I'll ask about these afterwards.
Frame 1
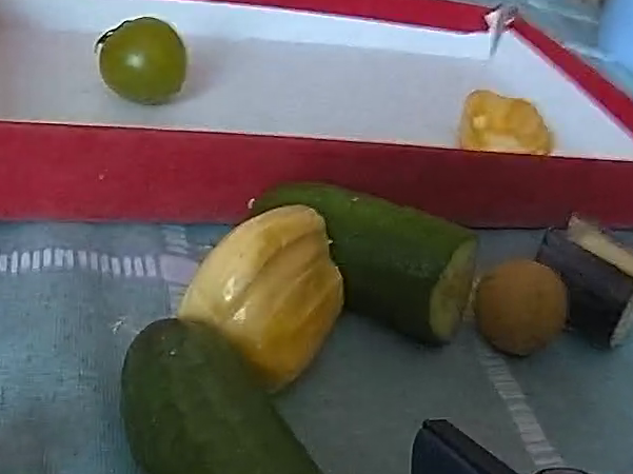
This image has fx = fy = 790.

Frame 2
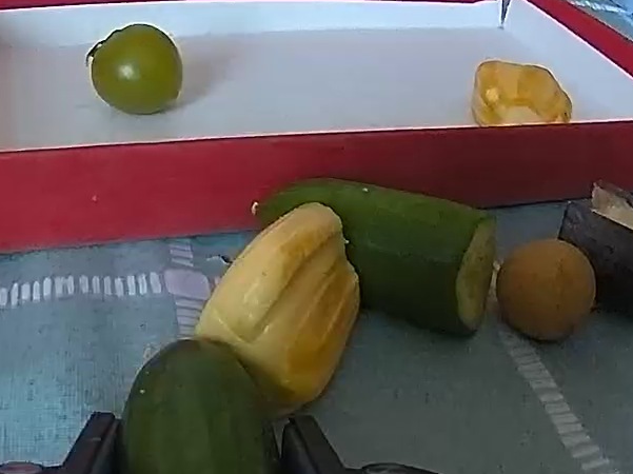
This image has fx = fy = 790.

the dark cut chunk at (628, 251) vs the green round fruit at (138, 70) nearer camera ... The dark cut chunk.
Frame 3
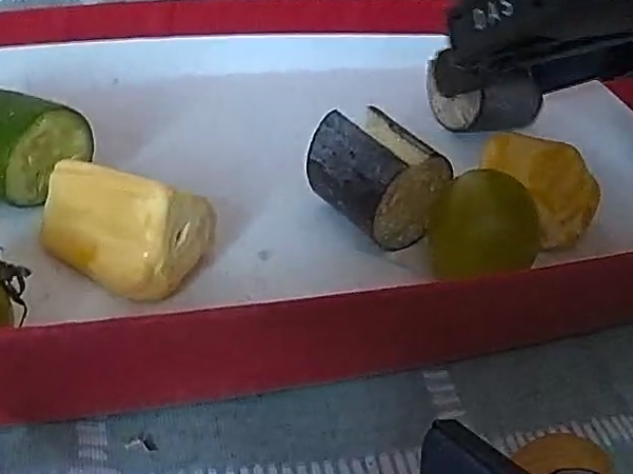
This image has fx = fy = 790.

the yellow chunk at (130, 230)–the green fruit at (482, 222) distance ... 98 mm.
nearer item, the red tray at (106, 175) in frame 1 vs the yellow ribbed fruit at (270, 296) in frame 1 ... The yellow ribbed fruit.
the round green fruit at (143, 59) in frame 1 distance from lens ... 301 mm.
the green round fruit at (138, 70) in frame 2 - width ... 36 mm.
